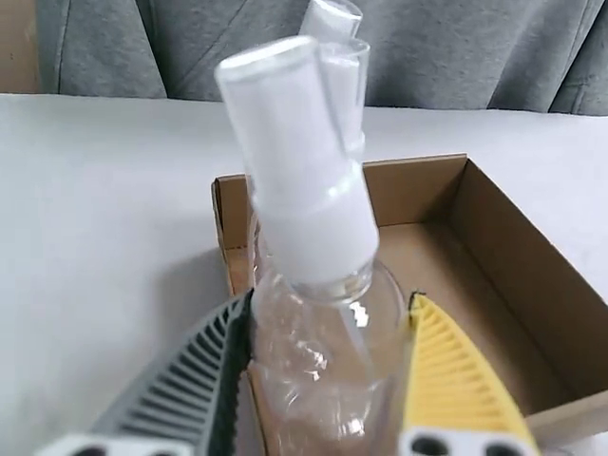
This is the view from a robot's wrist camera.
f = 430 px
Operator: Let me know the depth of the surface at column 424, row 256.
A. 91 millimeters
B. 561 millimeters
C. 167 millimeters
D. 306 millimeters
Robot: D
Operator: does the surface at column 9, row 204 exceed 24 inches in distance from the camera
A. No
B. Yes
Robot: A
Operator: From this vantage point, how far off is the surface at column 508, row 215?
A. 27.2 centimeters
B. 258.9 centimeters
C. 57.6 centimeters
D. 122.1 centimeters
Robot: A
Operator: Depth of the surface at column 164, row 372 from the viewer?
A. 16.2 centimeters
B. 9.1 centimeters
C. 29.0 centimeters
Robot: B
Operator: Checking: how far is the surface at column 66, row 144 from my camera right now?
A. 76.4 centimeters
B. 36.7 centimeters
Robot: B
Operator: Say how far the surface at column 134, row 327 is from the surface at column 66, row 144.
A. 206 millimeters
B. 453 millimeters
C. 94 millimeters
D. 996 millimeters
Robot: A
